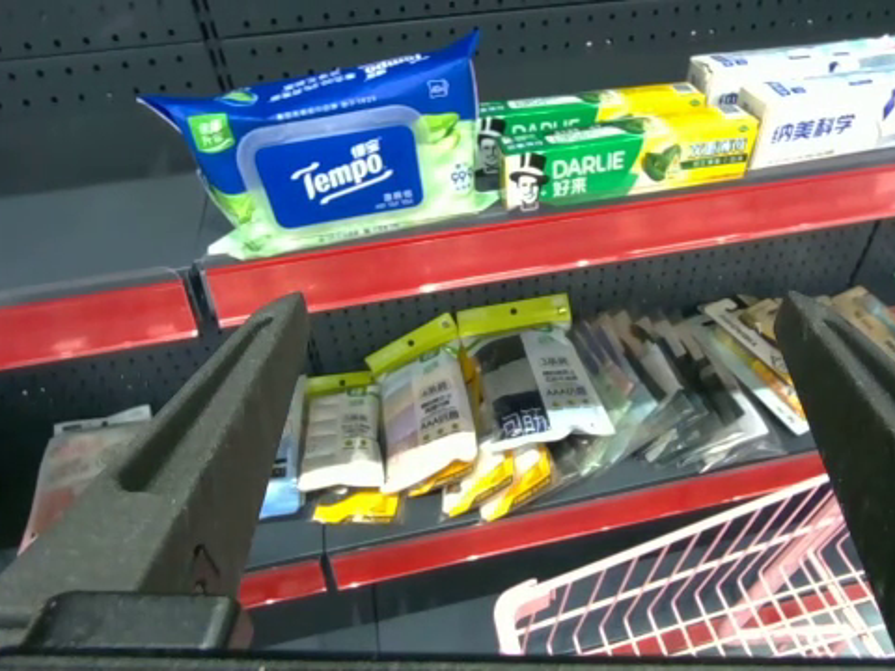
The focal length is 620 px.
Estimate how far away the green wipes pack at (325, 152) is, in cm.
36.2
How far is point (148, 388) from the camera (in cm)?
83.0
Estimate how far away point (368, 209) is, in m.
0.387
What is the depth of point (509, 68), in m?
0.634
